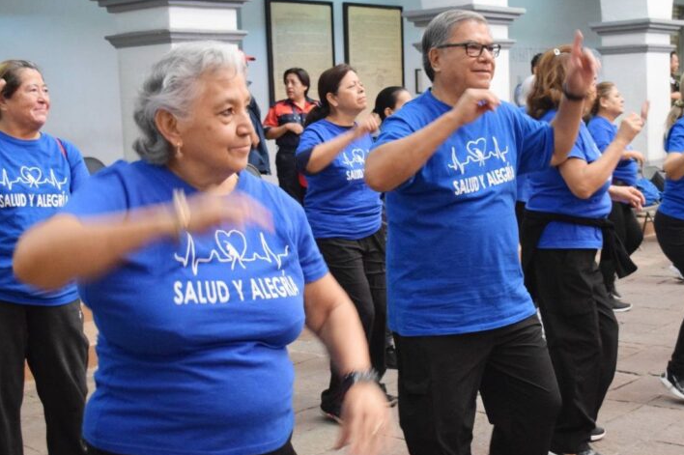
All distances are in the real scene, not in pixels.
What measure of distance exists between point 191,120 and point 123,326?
0.42 meters

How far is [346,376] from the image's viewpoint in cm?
219

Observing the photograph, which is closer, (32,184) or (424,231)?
(424,231)

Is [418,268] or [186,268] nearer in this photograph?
[186,268]

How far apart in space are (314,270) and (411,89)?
11756 millimetres

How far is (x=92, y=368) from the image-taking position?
623cm

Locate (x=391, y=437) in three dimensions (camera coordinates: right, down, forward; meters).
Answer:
(0.23, 0.97, 4.78)

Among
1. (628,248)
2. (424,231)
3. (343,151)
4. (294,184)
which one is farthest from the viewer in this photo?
(294,184)

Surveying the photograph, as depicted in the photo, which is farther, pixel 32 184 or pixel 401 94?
pixel 401 94

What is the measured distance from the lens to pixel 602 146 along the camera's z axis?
5188mm

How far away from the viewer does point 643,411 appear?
5035 mm

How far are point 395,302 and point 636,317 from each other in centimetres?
471

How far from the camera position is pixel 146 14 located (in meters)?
7.29

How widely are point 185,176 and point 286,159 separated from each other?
19.9 feet

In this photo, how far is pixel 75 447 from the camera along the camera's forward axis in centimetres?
393

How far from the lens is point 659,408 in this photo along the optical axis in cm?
508

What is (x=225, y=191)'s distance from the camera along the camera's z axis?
7.08ft

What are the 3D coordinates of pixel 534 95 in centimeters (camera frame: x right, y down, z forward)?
(82, -56, 433)

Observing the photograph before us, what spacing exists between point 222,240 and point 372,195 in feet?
10.6

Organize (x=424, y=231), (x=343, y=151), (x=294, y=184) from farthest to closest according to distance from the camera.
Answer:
1. (x=294, y=184)
2. (x=343, y=151)
3. (x=424, y=231)

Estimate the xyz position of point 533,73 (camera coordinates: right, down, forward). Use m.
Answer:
(0.83, -0.67, 4.43)

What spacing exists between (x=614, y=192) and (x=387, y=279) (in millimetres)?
1576

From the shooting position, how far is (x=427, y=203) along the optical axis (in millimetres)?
3068
